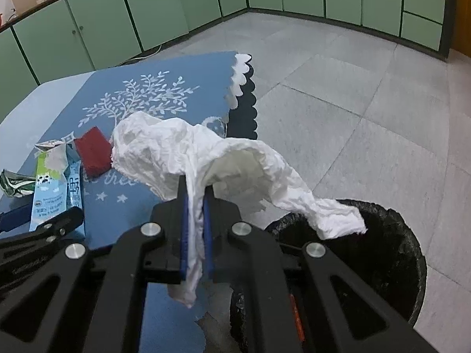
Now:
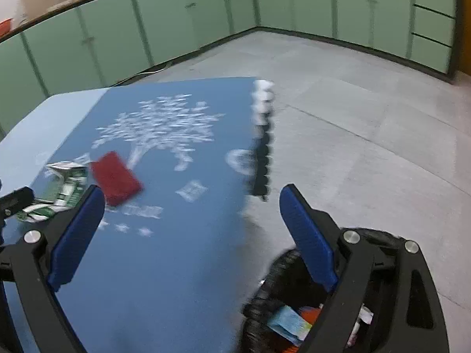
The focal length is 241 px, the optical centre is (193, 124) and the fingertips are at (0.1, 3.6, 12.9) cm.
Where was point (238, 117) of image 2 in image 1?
[214, 88]
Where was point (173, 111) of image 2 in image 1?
[153, 87]
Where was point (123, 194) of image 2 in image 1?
[103, 165]
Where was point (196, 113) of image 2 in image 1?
[173, 87]
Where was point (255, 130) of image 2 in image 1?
[235, 101]
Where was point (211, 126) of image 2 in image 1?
[186, 98]
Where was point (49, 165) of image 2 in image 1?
[38, 145]
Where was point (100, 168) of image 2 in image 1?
[83, 143]
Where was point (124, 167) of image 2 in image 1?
[105, 141]
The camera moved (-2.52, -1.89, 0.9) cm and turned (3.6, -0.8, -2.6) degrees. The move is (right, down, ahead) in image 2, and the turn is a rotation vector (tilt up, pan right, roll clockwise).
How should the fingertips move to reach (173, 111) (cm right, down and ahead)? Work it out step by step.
Same point in image 1: (153, 87)
Lens distortion: small
Without the rotation = (153, 87) rotated by (-3.6, 0.8, 2.6) degrees = (158, 101)
Parallax in x = 158 - 173 = -15 px
Pixels from centre = 158 - 193 = -35 px
Depth = (focal length * move right - pixels from centre * move ahead) / parallax = (241 * (-2.52) - (-35) * 0.9) / (-15) = (-607.32 - (-31.5)) / (-15) = -575.82 / (-15) = 38.4 cm
Right of the camera = (x - centre x) * depth / focal length = (173 - 193) * 38.4 / 241 = -3.2 cm
Down from the camera = (y - centre y) * depth / focal length = (111 - 124) * 38.4 / 241 = -2.1 cm
Offset = (right, down, depth) - fingertips = (-3.2, -2.1, 38.4) - (0.1, 3.6, 12.9) = (-3.3, -5.7, 25.5) cm
Would the fingertips close on that exact spot? no
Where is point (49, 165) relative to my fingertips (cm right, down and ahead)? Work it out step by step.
Same point in image 1: (38, 145)
Lens distortion: too large to triangulate
Depth ~ 29.0 cm
Right of the camera ~ -20.0 cm
Down from the camera ~ 5.8 cm
Offset = (right, down, depth) - fingertips = (-20.0, 5.8, 29.0) - (0.1, 3.6, 12.9) = (-20.1, 2.2, 16.1) cm
Would the fingertips close on that exact spot? no
